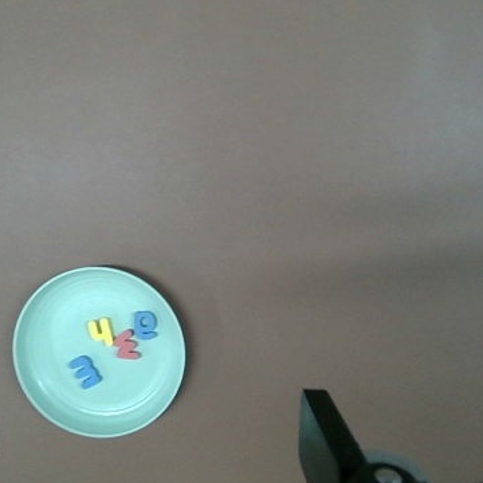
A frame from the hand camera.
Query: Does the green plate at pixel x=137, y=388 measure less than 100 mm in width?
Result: No
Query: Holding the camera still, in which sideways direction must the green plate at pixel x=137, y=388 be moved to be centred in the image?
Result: right
